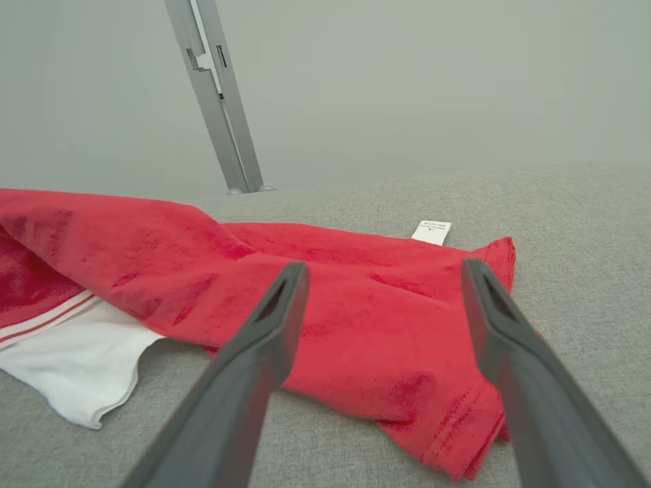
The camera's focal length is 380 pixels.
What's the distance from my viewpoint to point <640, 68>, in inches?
I'd estimate 25.0 in.

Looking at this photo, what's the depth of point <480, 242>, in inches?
About 11.8 in from the camera.

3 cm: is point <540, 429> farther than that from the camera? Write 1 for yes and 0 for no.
1

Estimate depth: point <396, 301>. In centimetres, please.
Approximately 22.8 cm.

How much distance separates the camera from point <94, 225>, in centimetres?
Somewhere near 27.1 cm.

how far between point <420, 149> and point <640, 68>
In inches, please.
About 17.1 in.

